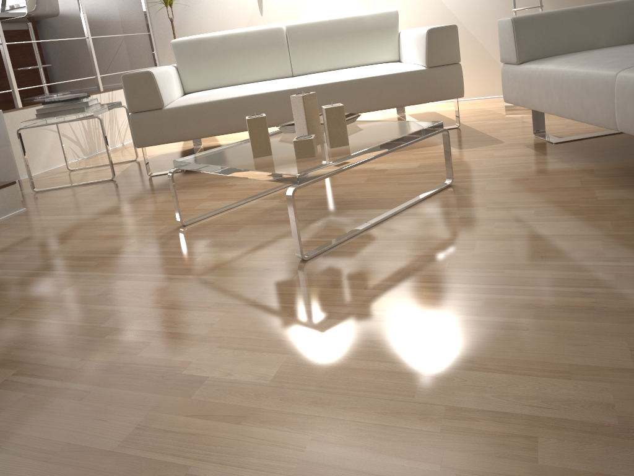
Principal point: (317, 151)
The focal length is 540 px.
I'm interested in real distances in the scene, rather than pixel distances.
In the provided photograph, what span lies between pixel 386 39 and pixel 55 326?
2.60 metres

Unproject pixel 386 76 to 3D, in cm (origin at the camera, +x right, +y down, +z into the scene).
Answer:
(37, -39, 286)

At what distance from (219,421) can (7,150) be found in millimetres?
2727

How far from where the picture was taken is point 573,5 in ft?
11.9

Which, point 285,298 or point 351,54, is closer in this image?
point 285,298

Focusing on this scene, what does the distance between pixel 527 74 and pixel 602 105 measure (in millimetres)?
536

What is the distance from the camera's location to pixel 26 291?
64.3 inches

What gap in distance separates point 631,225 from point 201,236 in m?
1.33

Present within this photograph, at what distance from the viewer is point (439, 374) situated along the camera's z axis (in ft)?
3.18

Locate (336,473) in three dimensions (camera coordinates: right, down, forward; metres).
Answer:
(0.03, 0.47, 0.78)

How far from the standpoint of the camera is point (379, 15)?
3451 millimetres

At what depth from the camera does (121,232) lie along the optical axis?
208 cm

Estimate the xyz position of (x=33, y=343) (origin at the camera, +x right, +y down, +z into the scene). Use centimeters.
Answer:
(-68, 46, 130)

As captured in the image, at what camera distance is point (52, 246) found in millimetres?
2034

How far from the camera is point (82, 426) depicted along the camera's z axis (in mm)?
972

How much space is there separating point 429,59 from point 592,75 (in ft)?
3.73

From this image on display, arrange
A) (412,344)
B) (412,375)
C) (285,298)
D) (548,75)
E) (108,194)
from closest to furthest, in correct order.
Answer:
(412,375)
(412,344)
(285,298)
(548,75)
(108,194)

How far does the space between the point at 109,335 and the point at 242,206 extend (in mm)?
945

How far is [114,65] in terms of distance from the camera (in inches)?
201

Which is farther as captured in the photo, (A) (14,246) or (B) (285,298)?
(A) (14,246)

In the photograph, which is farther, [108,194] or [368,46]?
[368,46]

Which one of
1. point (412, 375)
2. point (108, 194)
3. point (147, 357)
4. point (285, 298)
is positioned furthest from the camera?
point (108, 194)

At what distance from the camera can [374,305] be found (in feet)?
4.07
